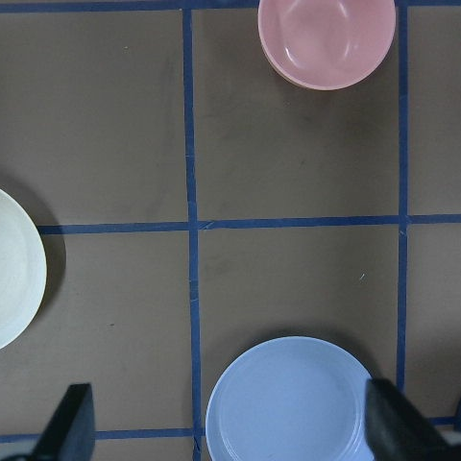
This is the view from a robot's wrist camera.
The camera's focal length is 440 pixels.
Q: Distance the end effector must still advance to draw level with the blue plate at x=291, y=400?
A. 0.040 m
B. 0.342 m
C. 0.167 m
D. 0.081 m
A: B
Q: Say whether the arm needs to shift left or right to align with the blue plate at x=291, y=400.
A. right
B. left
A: A
